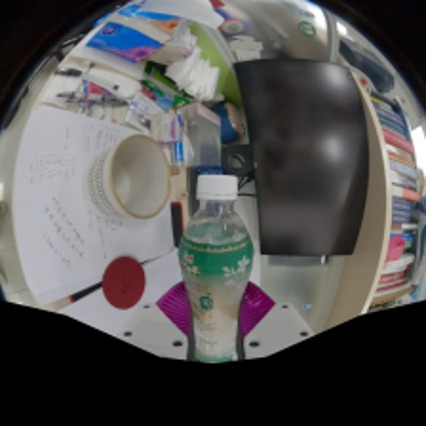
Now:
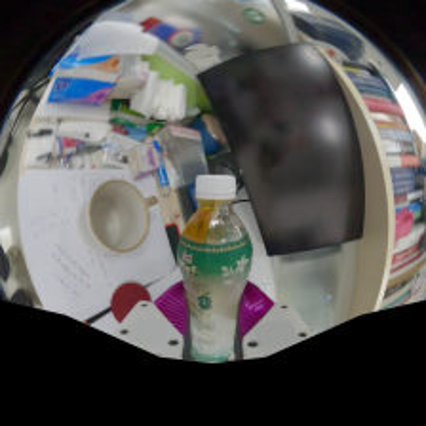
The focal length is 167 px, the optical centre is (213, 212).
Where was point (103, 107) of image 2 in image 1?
[138, 66]
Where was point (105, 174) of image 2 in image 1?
[124, 132]
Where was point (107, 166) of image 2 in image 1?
[128, 125]
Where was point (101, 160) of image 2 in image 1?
[124, 117]
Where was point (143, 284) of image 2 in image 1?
[140, 260]
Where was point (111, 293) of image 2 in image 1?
[104, 266]
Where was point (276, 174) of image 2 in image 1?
[288, 174]
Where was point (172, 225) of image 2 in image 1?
[177, 203]
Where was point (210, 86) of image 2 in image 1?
[244, 77]
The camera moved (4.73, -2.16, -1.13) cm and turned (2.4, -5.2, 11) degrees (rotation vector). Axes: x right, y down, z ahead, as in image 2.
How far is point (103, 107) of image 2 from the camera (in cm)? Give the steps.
Match in image 1: (138, 66)
Lens distortion: too large to triangulate
Depth ≈ 21.0 cm
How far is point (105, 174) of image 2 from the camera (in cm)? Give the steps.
Match in image 1: (124, 132)
Lens distortion: too large to triangulate
Depth ≈ 23.5 cm
